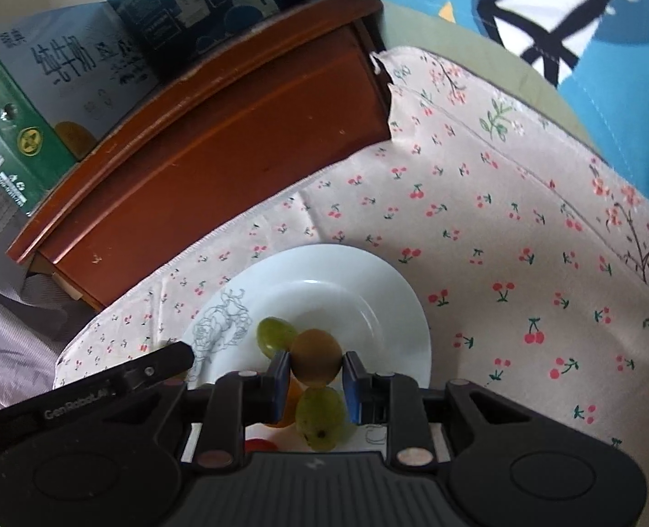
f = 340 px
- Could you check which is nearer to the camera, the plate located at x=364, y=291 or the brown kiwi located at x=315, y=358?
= brown kiwi
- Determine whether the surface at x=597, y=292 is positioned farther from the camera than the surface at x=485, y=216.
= no
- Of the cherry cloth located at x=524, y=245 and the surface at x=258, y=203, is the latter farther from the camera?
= yes
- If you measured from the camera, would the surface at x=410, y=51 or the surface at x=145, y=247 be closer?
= surface at x=410, y=51
